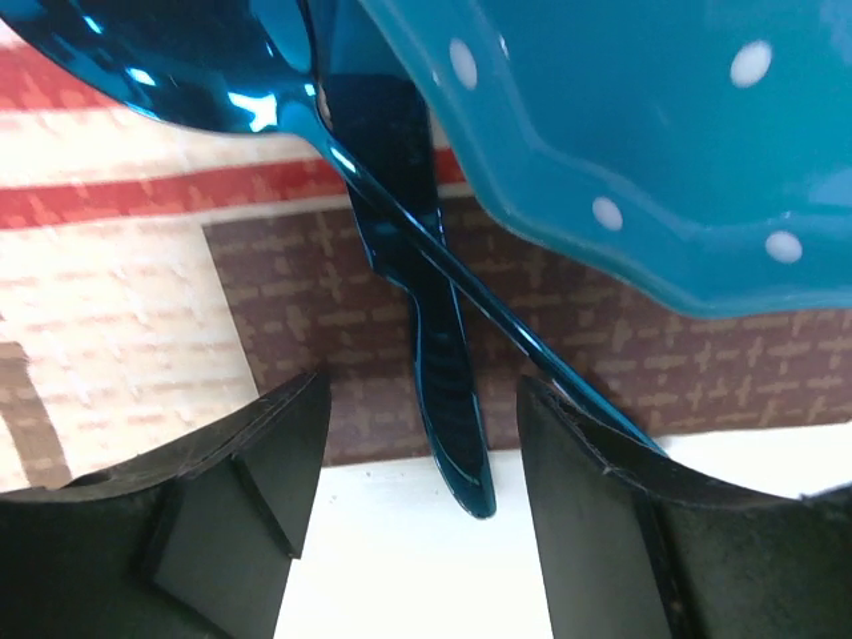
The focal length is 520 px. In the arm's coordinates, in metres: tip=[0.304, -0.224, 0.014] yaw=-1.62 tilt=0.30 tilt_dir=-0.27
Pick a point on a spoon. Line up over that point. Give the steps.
Spoon: pixel (226, 65)
Where the gripper would land: (415, 381)
Error right in the image ~ -0.034 m
Error up in the image ~ 0.083 m
Image right, in the arm's axes = (cos(yaw), sin(yaw)) = (cos(-1.62), sin(-1.62)) = (-0.049, -0.999)
Image up, in the arm's axes = (-sin(yaw), cos(yaw)) = (0.999, -0.049)
Move = error right * image right + error up * image up = -0.034 * (-0.049, -0.999) + 0.083 * (0.999, -0.049) = (0.085, 0.030) m
Target = tip + move = (0.304, -0.224) + (0.085, 0.030) = (0.389, -0.194) m
Length of the move = sqrt(0.085**2 + 0.030**2) = 0.090 m
Lined up before the move (within 0.02 m)? 0.090 >= 0.02, so no
